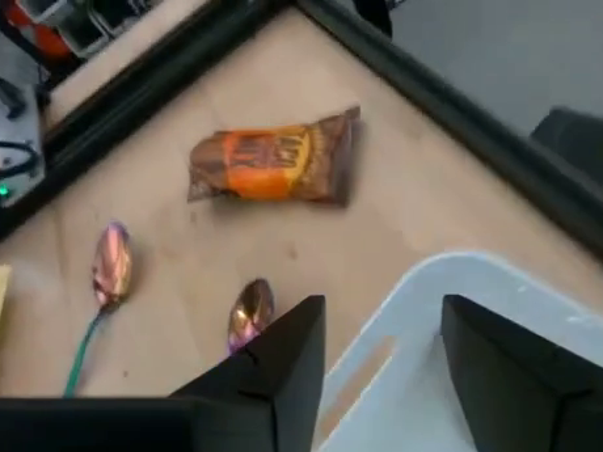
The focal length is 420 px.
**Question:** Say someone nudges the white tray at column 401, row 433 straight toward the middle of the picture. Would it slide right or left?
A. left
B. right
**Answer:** A. left

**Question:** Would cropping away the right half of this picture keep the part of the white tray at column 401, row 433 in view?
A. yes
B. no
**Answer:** B. no

